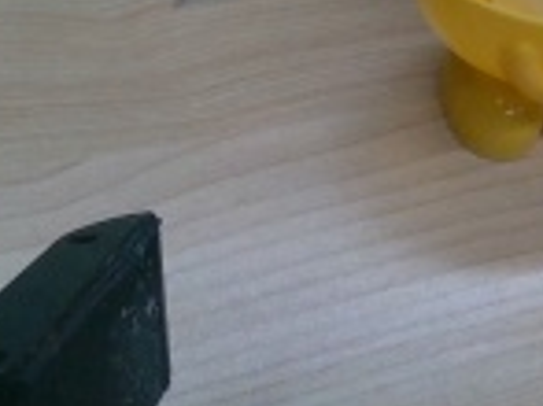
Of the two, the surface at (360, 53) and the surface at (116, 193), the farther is the surface at (360, 53).
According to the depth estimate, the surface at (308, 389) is 7 inches from the camera.
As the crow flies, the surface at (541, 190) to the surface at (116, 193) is 5 inches.
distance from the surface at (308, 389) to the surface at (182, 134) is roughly 3 inches
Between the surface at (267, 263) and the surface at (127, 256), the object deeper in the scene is the surface at (267, 263).
